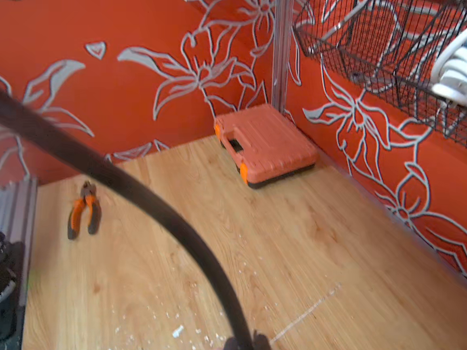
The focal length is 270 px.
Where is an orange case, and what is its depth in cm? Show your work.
Location: (270, 150)
Endpoints: (229, 154), (297, 129)
Size in pixels = sqrt((297 - 229)**2 + (154 - 129)**2) = 72 px
True size ~ 19.5 cm
Distance = focal length * true size / size in pixels = 270 * 19.5 / 72 = 73.1 cm
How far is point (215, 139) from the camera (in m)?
0.810
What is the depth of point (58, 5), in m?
0.542
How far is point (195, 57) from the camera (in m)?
0.721
